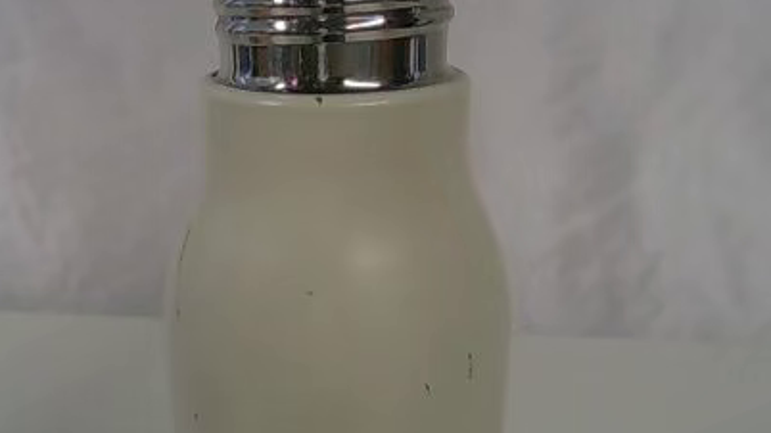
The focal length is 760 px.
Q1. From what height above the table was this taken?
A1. About 22.4 centimeters.

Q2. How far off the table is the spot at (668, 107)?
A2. About 12.6 centimeters.

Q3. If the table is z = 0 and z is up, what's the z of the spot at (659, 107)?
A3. About 12.6 centimeters.

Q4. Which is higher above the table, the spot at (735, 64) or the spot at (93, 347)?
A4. The spot at (735, 64).

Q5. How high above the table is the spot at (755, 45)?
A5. About 16.3 centimeters.

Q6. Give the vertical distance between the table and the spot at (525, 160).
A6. About 9.2 centimeters.

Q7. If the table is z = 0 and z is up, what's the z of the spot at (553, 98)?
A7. About 13.2 centimeters.

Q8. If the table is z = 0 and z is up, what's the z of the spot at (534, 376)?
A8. About 0.0 centimeters.

